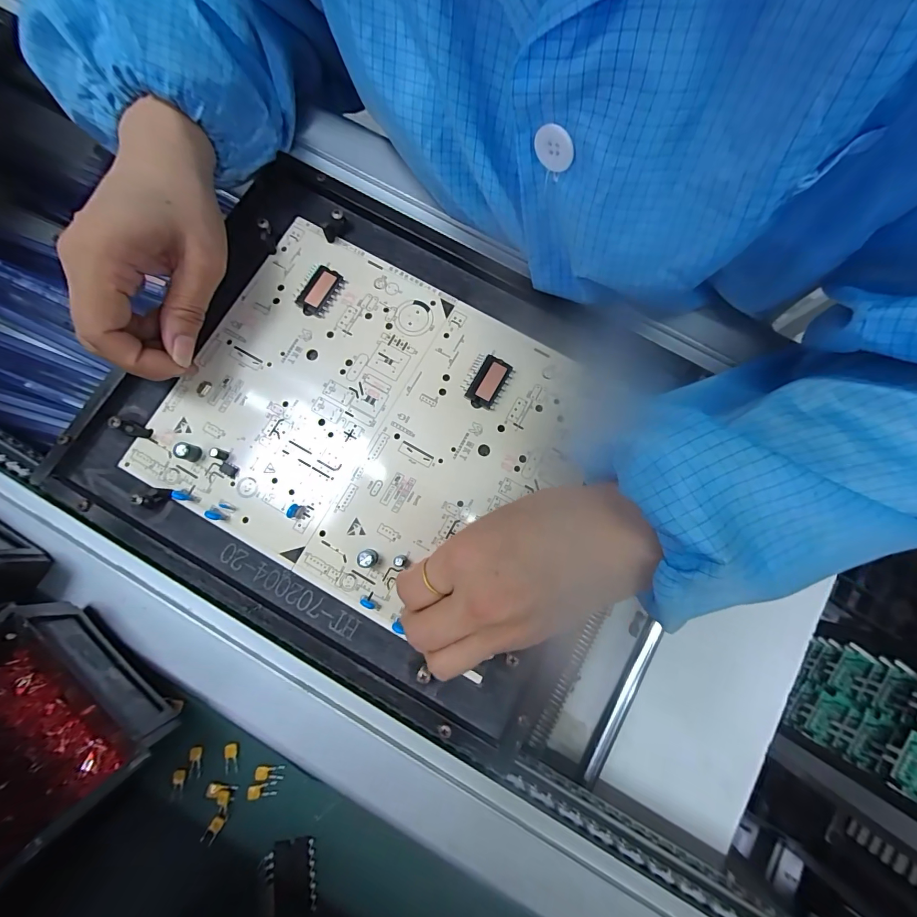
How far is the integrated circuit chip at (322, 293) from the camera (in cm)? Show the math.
Endpoints: (334, 270), (304, 313)
Real size ≈ 3.6 cm
Size in pixels = sqrt((334 - 304)^2 + (313 - 270)^2) = 52 px
Focal length ≈ 410 px
Distance from the camera = focal length * real size / size in pixels = 410 * 3.6 / 52 = 28.4 cm
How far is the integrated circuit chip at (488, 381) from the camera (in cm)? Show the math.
Endpoints: (502, 359), (474, 407)
Real size ≈ 3.7 cm
Size in pixels = sqrt((502 - 474)^2 + (407 - 359)^2) = 56 px
Distance from the camera = focal length * real size / size in pixels = 410 * 3.7 / 56 = 27.1 cm
